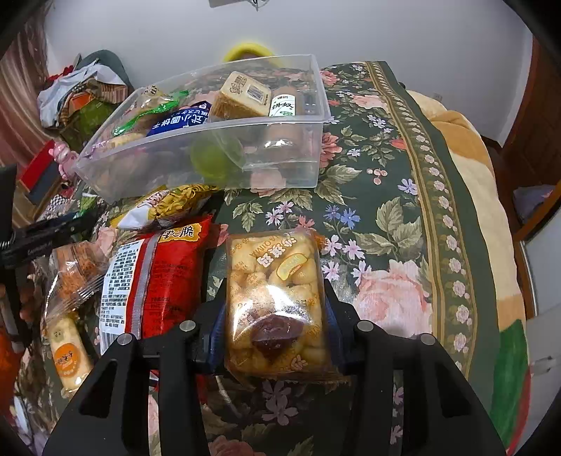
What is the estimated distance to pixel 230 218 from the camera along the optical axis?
0.16 metres

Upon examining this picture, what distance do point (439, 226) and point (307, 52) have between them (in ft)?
4.28

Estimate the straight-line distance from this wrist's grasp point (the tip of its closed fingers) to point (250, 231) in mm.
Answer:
47

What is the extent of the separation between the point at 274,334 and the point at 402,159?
0.609 ft

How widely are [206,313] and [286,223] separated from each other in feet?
0.28

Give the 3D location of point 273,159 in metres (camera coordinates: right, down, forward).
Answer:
(0.000, -0.052, 0.148)

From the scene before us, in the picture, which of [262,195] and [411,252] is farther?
[262,195]

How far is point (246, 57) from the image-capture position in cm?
96.1

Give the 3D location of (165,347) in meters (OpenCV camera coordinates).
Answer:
(-0.039, 0.041, 0.063)

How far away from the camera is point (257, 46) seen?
2.952 feet

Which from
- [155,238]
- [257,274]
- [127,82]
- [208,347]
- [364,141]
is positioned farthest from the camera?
[127,82]

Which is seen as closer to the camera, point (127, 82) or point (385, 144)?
point (385, 144)

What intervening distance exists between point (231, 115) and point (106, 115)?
4.902ft

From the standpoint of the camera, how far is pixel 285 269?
0.354ft

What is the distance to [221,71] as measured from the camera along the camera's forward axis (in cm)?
20.6

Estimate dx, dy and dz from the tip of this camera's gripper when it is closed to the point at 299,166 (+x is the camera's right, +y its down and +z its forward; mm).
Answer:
(17, -85, 25)

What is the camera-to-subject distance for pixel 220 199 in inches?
7.01

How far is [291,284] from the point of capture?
0.337 feet

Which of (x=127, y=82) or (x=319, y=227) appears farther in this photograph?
(x=127, y=82)

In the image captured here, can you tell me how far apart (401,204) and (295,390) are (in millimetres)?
149

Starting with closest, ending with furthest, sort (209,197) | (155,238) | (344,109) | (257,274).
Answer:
1. (257,274)
2. (155,238)
3. (209,197)
4. (344,109)

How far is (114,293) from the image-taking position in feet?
0.36

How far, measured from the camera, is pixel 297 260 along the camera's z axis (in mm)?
111

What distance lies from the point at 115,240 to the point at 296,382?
199 millimetres

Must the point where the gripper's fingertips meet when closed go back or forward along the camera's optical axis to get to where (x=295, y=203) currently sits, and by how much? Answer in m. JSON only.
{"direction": "forward", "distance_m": 0.034}

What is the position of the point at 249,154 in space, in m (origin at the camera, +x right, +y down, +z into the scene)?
(-0.017, -0.055, 0.146)

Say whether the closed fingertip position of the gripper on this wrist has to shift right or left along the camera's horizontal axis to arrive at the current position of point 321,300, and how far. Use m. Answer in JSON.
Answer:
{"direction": "right", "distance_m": 0.021}
